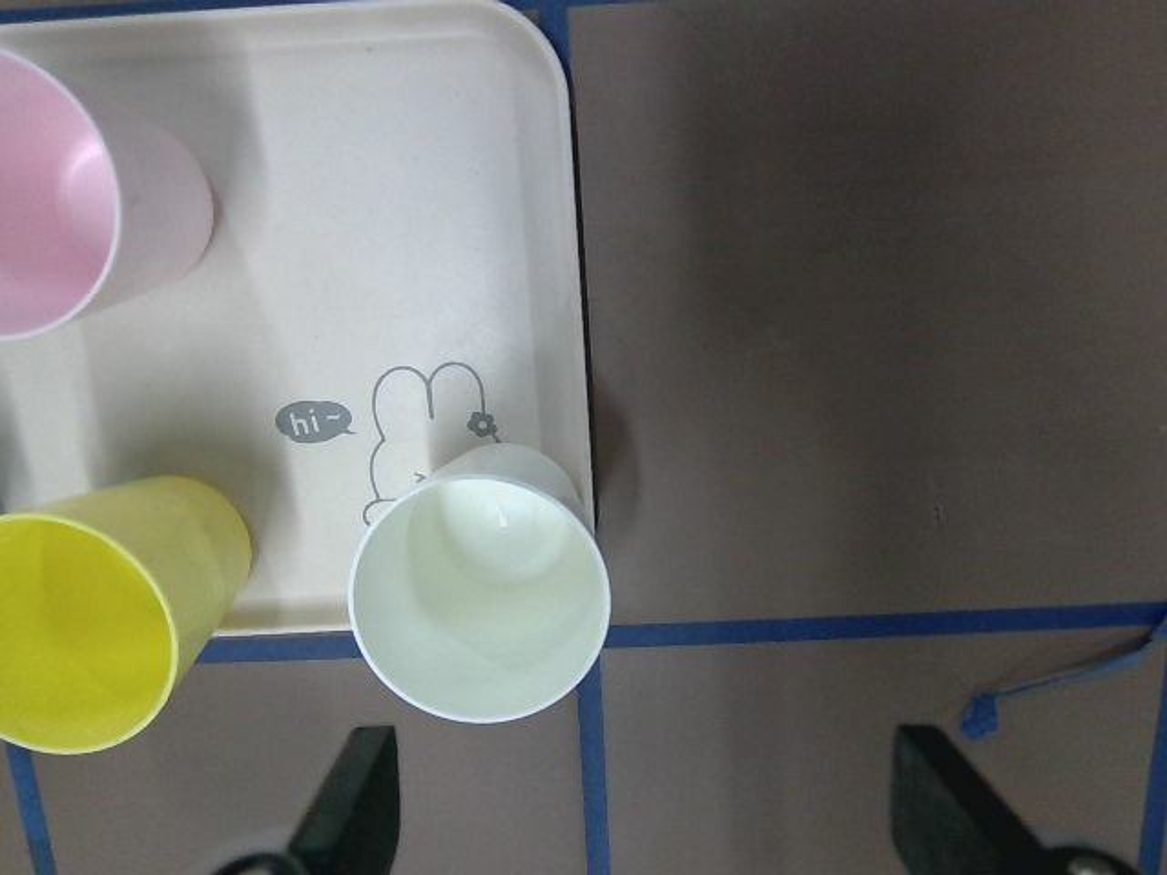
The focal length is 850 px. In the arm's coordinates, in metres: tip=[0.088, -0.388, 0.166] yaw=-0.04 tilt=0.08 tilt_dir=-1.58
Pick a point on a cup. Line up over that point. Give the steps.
Cup: at (480, 602)
Where the gripper would land: (621, 505)
Gap right in the image ≈ -0.054 m
Gap up in the image ≈ -0.031 m
Image right, in the arm's axes = (cos(yaw), sin(yaw)) = (cos(-0.04), sin(-0.04)) = (0.999, -0.040)
Image up, in the arm's axes = (-sin(yaw), cos(yaw)) = (0.040, 0.999)
Move = gap right × image right + gap up × image up = -0.054 × (0.999, -0.040) + (-0.031) × (0.040, 0.999) = (-0.055, -0.029) m
New position = tip + move = (0.088, -0.388) + (-0.055, -0.029) = (0.033, -0.417) m
Distance to move = √((-0.055)² + (-0.029)²) = 0.062 m
Lined up already (within 0.02 m)? 0.062 ≥ 0.02, so no
